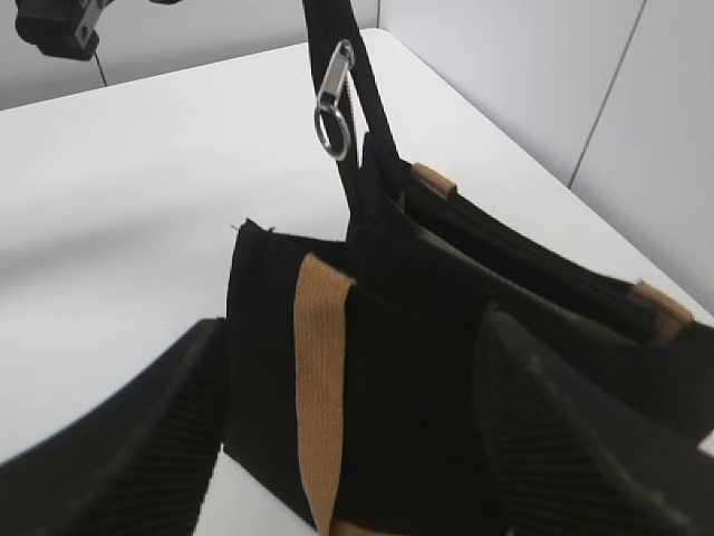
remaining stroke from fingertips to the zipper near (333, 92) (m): 0.141
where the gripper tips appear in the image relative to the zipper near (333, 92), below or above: below
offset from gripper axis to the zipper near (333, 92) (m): left 0.006, up 0.037
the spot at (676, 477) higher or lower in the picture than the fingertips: lower
